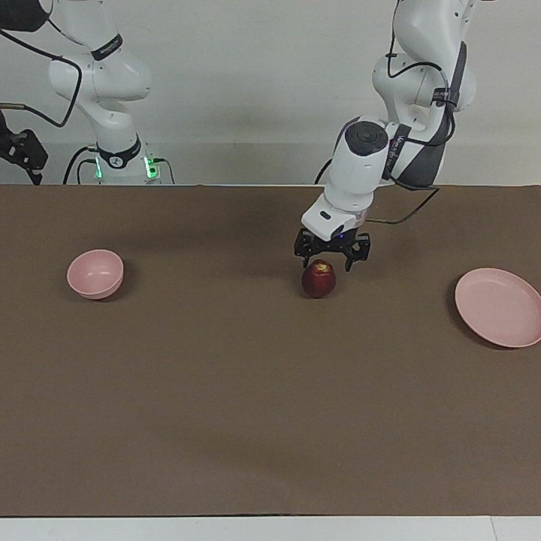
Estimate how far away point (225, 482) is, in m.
0.800
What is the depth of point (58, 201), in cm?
120.2
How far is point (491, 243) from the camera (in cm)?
113.1
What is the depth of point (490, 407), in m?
0.889
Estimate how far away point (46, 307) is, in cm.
101.4
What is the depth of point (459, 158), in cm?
200.7
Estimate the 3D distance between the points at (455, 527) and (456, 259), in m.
0.583
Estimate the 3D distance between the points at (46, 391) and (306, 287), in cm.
56.9
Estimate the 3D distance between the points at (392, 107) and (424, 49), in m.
0.429
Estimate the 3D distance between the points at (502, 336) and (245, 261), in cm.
58.0
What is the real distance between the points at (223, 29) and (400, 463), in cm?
139.6
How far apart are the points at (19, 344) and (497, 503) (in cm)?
95.1
